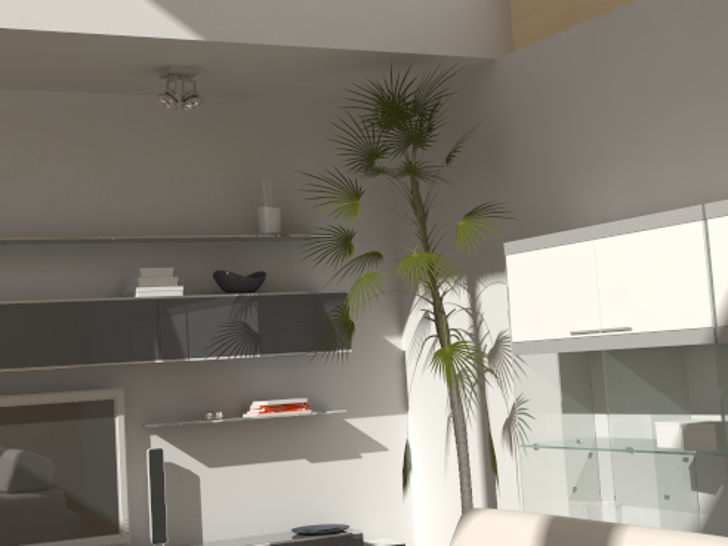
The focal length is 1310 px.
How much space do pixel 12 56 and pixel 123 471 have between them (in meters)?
2.02

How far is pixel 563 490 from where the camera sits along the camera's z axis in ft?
18.4

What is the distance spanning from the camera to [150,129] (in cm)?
658

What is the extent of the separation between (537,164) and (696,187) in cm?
104

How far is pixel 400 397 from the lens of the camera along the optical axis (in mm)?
7118

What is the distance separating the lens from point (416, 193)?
6148 millimetres

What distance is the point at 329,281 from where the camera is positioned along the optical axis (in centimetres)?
652

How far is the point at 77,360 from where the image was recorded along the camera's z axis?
6002 mm

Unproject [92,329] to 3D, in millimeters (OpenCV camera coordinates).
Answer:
(-1253, 258, 6046)

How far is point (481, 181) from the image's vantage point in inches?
253

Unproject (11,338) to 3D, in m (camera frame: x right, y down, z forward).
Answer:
(-1.58, 0.29, 5.87)

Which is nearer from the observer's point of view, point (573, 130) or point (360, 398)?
point (573, 130)

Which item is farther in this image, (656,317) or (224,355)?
(224,355)

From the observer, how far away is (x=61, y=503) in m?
6.12

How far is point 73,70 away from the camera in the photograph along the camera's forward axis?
5.95 meters

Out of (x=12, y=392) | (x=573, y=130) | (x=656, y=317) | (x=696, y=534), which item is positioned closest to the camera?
(x=696, y=534)

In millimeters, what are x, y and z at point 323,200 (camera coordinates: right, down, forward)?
(-219, -389, 7009)

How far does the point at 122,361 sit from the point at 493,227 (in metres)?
1.88

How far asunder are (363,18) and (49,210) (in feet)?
5.84

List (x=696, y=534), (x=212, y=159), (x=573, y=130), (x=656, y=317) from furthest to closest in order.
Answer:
(x=212, y=159) > (x=573, y=130) > (x=656, y=317) > (x=696, y=534)

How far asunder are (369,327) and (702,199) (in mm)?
2431

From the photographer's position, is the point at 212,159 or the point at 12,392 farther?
the point at 212,159

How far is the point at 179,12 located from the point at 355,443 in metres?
2.58
